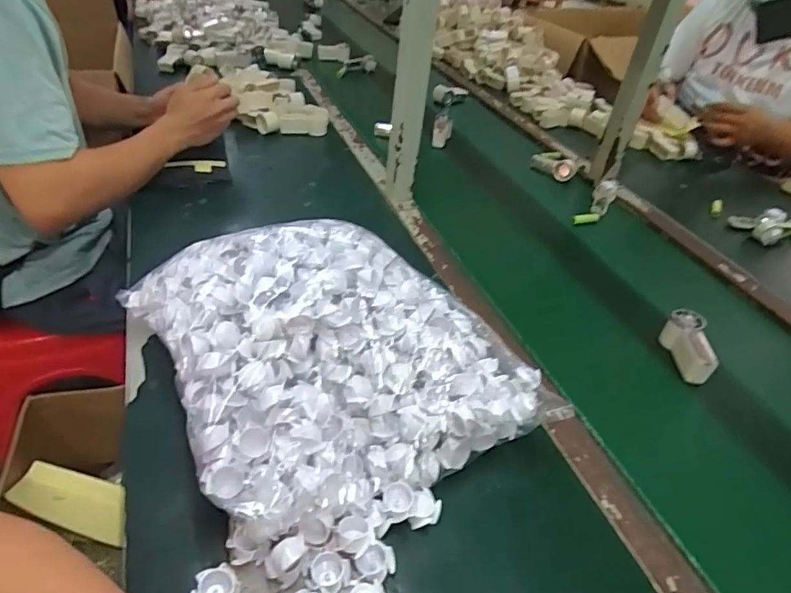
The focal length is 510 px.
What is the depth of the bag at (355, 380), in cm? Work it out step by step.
Edge pixels: (175, 380), (541, 380)
True size: about 36.4 cm
Apparent size = 541 - 175 = 366 px
Depth = focal length * true size / apparent size = 510 * 36.4 / 366 = 50.7 cm
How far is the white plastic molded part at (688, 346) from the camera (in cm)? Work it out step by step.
Edge pixels: (671, 312), (712, 374)
True size: about 9.3 cm
Apparent size = sqrt((712 - 671)^2 + (374 - 312)^2) = 74 px
Depth = focal length * true size / apparent size = 510 * 9.3 / 74 = 64.1 cm
